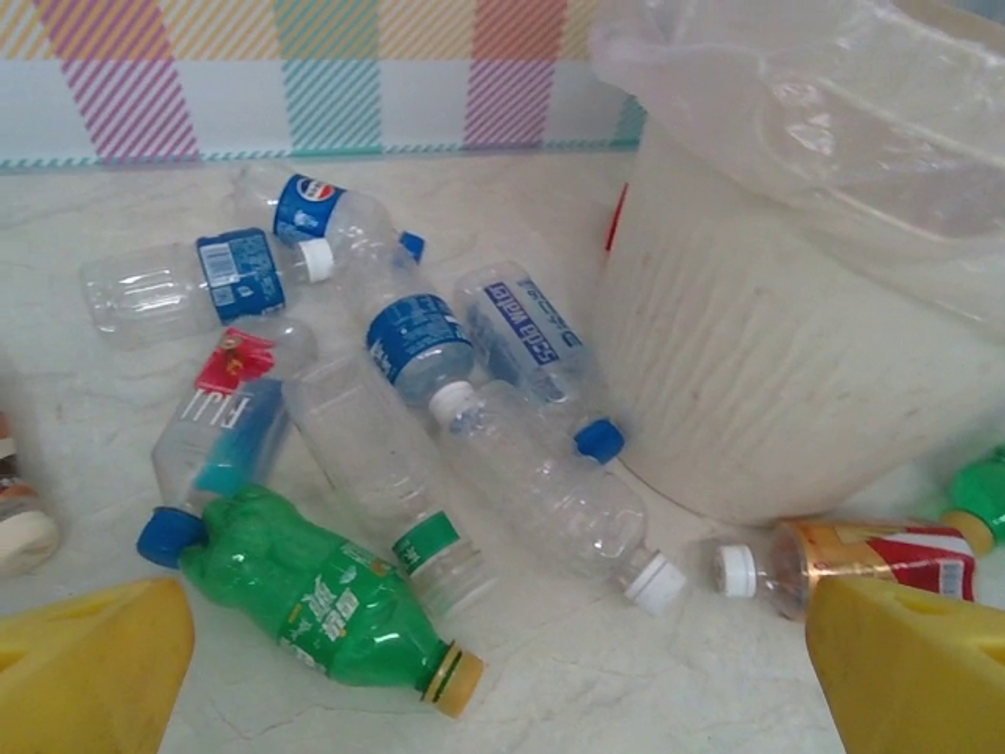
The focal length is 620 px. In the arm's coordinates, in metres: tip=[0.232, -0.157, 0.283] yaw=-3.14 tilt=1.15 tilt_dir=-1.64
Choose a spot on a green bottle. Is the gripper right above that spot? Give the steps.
Green bottle: at (322, 596)
Where the gripper would land: below the picture
Gap right in the picture ~ -0.052 m
Gap up in the picture ~ 0.076 m
Picture right, in the arm's axes = (cos(yaw), sin(yaw)) = (cos(-3.14), sin(-3.14)) = (-1.000, -0.002)
Picture up, in the arm's axes = (-sin(yaw), cos(yaw)) = (0.002, -1.000)
Move = gap right * picture right + gap up * picture up = -0.052 * (-1.000, -0.002) + 0.076 * (0.002, -1.000) = (0.052, -0.076) m
New position = tip + move = (0.232, -0.157) + (0.052, -0.076) = (0.284, -0.233) m
Distance to move = sqrt(0.052**2 + (-0.076)**2) = 0.092 m
Lined up (within 0.02 m)? 0.092 >= 0.02, so no
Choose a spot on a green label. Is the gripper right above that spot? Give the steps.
Green label: at (434, 534)
Where the gripper would land: below the picture
Gap right in the picture ~ 0.000 m
Gap up in the picture ~ 0.117 m
Picture right, in the arm's axes = (cos(yaw), sin(yaw)) = (cos(-3.14), sin(-3.14)) = (-1.000, -0.002)
Picture up, in the arm's axes = (-sin(yaw), cos(yaw)) = (0.002, -1.000)
Move = gap right * picture right + gap up * picture up = 0.000 * (-1.000, -0.002) + 0.117 * (0.002, -1.000) = (0.000, -0.117) m
New position = tip + move = (0.232, -0.157) + (0.000, -0.117) = (0.232, -0.274) m
Distance to move = sqrt(0.000**2 + (-0.117)**2) = 0.117 m
Lined up (within 0.02 m)? 0.117 >= 0.02, so no
